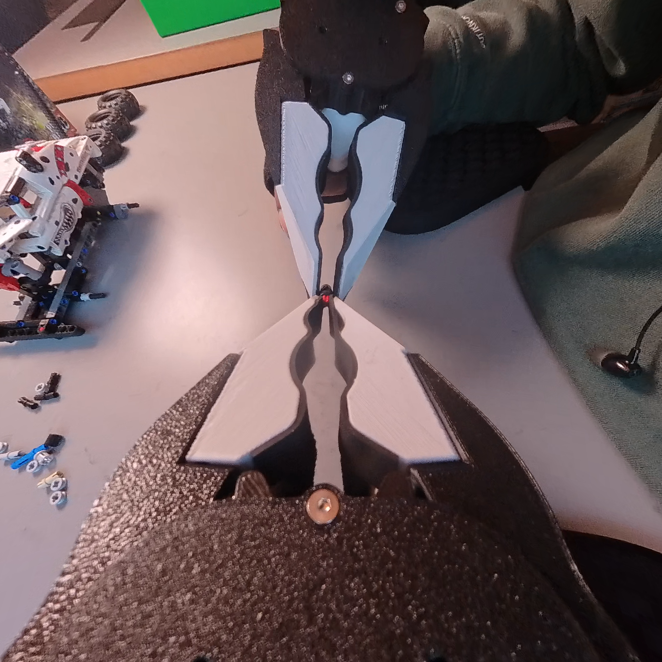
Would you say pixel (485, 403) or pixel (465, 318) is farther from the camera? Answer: Pixel (465, 318).
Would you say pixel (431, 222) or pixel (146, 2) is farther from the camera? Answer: Pixel (146, 2).
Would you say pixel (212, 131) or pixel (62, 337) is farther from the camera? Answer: Pixel (212, 131).
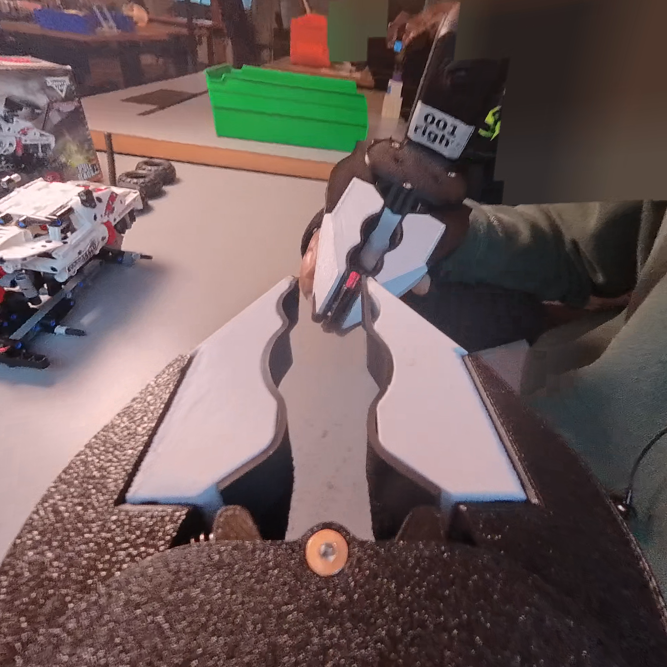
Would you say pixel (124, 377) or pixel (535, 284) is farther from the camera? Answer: Pixel (535, 284).
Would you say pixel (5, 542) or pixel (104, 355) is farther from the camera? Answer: Pixel (104, 355).
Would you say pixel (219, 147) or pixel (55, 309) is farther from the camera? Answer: Pixel (219, 147).
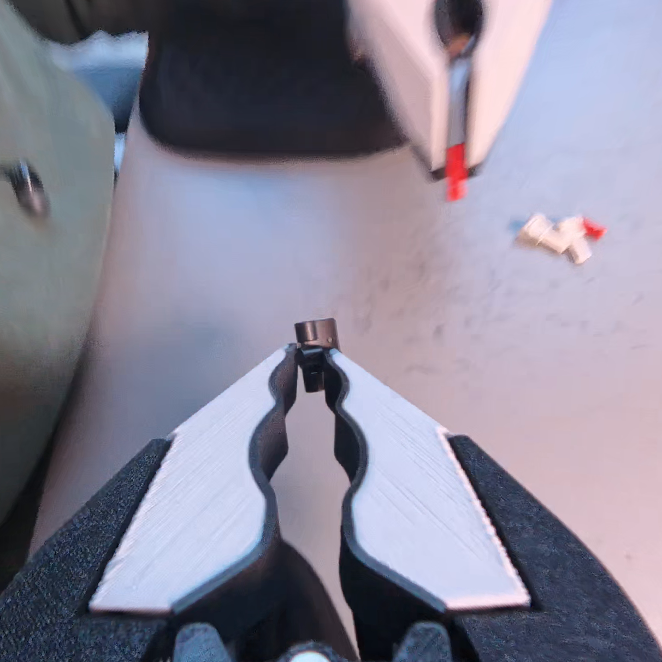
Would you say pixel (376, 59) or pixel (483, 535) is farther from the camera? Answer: Pixel (376, 59).
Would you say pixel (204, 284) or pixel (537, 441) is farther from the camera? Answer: Pixel (204, 284).
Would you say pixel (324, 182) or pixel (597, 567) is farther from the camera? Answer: Pixel (324, 182).
